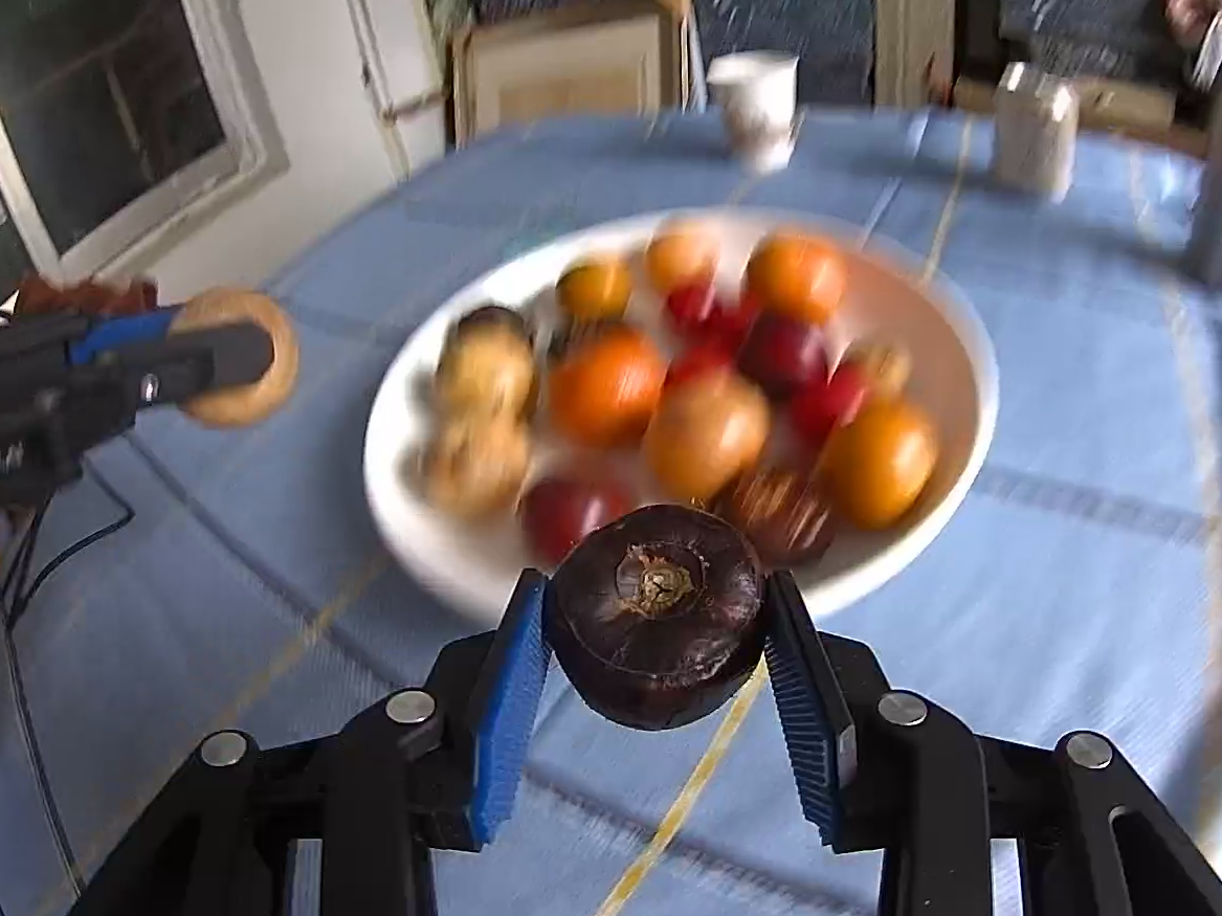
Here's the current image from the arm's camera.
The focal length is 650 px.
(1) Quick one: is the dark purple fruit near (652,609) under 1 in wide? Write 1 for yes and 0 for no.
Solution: 0
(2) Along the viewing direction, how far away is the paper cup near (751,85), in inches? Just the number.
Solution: 18.0
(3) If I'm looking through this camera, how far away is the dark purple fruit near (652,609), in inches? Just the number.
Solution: 4.4
